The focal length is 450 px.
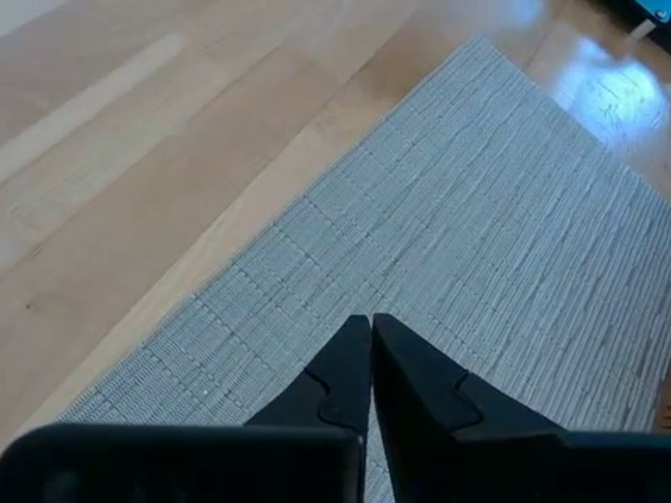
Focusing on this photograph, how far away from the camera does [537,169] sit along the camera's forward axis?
1.067 ft

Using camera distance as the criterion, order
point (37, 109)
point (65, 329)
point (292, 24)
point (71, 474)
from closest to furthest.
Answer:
point (71, 474)
point (65, 329)
point (37, 109)
point (292, 24)

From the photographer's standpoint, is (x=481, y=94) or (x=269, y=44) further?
(x=481, y=94)

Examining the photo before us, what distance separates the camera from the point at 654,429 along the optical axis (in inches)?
10.74

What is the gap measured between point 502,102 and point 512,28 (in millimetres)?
92

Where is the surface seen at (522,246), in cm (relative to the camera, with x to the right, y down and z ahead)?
(11.7, -0.3, 29.1)

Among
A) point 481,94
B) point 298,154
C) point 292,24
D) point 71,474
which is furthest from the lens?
point 481,94

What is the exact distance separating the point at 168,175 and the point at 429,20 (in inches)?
9.60

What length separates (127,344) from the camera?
0.183 meters

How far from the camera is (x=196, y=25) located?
263 millimetres

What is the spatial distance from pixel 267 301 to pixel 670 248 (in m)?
0.313

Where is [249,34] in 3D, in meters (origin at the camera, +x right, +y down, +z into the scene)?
(-0.053, -0.134, 0.276)

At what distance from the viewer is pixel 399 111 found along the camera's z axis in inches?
11.70

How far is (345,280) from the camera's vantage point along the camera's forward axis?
234 mm

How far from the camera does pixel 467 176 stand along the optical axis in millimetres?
297

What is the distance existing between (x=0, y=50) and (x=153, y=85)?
0.233 ft

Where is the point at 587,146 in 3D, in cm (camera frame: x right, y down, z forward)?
(19.5, -8.2, 35.8)

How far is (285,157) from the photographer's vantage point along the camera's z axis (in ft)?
0.821

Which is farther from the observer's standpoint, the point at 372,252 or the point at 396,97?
the point at 396,97

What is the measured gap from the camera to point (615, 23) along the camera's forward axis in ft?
1.493

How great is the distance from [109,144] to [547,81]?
33.3cm

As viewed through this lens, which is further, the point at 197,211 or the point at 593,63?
the point at 593,63

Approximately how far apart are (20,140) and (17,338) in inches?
3.63
